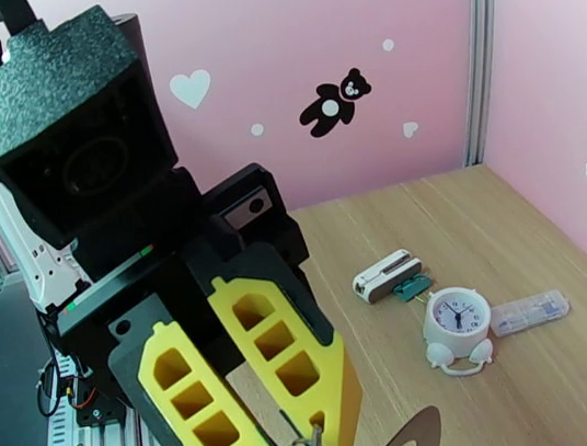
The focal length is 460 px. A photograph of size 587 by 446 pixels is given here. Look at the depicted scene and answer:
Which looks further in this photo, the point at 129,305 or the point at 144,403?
the point at 129,305

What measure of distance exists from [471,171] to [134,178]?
881 mm

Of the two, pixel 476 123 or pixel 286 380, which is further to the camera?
pixel 476 123

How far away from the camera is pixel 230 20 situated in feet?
2.323

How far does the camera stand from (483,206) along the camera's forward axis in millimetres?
789

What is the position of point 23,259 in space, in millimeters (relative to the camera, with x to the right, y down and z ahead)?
(-297, 36, 438)

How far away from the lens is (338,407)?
0.119m

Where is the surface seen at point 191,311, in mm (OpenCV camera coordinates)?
(-38, 32, 164)

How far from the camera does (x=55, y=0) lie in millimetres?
598

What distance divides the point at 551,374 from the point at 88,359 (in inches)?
21.37

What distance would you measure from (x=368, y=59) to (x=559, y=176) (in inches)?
16.08

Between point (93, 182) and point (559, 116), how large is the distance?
78.8cm

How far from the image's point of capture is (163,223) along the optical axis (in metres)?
0.160

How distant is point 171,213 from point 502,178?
0.853 m

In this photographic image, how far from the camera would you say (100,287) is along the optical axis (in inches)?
5.97

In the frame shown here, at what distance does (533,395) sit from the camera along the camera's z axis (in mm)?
470

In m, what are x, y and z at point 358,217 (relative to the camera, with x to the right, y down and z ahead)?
(0.113, -0.010, 0.802)

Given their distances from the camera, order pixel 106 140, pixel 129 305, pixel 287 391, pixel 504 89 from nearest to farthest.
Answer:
pixel 106 140 < pixel 287 391 < pixel 129 305 < pixel 504 89

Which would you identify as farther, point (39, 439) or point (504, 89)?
point (504, 89)

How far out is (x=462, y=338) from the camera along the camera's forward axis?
51.6 cm

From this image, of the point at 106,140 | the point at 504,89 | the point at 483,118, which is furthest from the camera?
the point at 483,118

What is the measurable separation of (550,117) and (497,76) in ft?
0.567

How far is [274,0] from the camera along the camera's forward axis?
2.332 feet
